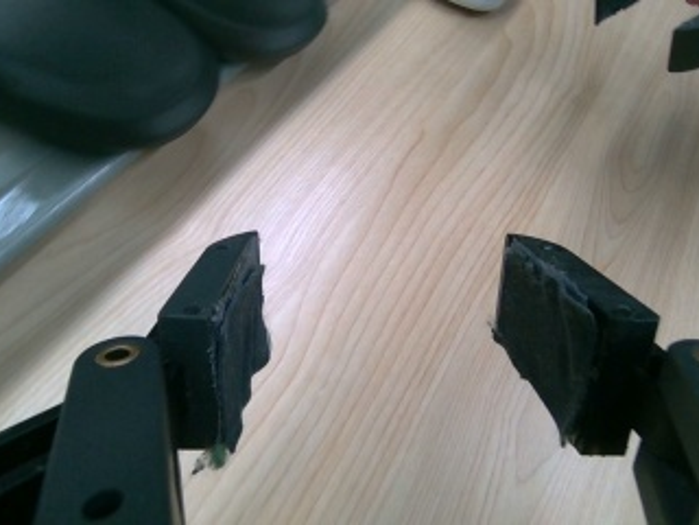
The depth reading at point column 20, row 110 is 0.201 meters.
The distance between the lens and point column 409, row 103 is 0.298 meters.
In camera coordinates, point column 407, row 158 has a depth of 0.277 meters.
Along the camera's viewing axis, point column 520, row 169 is 0.297 meters out.
